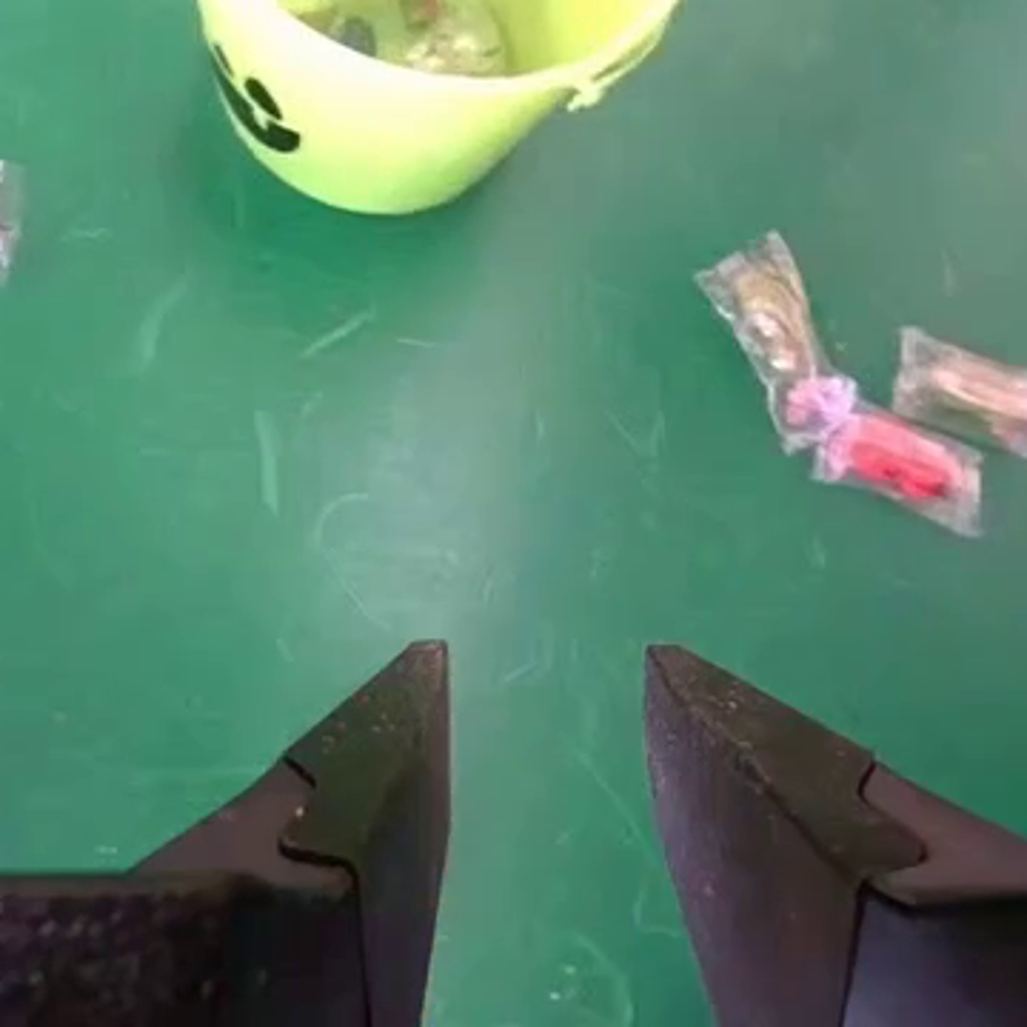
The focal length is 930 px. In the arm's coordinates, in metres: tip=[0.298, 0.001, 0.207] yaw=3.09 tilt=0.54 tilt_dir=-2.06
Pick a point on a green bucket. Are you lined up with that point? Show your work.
Green bucket: at (380, 132)
Going straight down, the gripper lands at: (348, 659)
Offset right in the image: about -0.003 m
Offset up in the image: about 0.141 m
Image right, in the arm's axes = (cos(yaw), sin(yaw)) = (cos(3.09), sin(3.09)) = (-0.999, 0.052)
Image up, in the arm's axes = (-sin(yaw), cos(yaw)) = (-0.052, -0.999)
Move = offset right * image right + offset up * image up = -0.003 * (-0.999, 0.052) + 0.141 * (-0.052, -0.999) = (-0.004, -0.141) m
Goal = tip + move = (0.298, 0.001) + (-0.004, -0.141) = (0.294, -0.140) m
Distance to move = sqrt((-0.004)^2 + (-0.141)^2) = 0.141 m
Lined up (within 0.02 m)? 0.141 >= 0.02, so no
